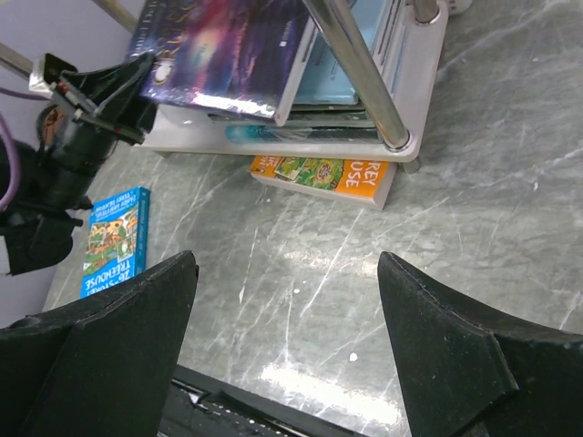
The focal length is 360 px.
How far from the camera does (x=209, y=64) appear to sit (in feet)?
1.108

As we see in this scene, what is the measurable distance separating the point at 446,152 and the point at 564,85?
0.134 meters

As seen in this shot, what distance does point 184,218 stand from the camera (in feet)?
1.983

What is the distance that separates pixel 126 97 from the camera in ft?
1.223

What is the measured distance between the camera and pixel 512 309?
0.340 metres

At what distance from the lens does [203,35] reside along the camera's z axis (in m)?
0.348

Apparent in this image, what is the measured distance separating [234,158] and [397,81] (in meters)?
0.291

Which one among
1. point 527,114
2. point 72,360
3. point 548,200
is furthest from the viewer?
point 527,114

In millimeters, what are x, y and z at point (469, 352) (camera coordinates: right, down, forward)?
(33, 27, 69)

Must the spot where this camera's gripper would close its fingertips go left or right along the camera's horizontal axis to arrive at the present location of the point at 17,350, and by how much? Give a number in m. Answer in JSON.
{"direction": "left", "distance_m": 0.039}

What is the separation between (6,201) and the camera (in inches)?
14.34

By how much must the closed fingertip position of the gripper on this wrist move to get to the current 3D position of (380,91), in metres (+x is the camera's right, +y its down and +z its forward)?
(0.075, -0.124, 0.153)

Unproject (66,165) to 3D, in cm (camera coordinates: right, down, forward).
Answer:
(-25.9, -5.8, 39.7)

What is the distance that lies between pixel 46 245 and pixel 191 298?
0.359 m

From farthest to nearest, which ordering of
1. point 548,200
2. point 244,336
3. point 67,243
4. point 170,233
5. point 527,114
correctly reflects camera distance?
point 170,233, point 244,336, point 67,243, point 527,114, point 548,200

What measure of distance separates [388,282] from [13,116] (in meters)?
0.865

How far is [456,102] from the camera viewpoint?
431 millimetres

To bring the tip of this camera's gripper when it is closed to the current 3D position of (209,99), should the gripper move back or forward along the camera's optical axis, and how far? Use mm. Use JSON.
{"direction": "forward", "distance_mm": 180}

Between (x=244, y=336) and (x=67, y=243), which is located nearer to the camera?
(x=67, y=243)

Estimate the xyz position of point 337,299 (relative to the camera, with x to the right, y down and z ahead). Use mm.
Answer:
(47, 99, 429)

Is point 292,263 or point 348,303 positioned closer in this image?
point 348,303

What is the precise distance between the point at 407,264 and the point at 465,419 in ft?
0.193

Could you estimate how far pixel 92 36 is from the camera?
83.1cm

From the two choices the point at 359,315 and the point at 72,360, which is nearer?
the point at 72,360

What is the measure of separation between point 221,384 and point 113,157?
554 mm

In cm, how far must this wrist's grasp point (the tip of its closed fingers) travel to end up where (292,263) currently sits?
32.8

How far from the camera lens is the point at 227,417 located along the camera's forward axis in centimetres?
45.2
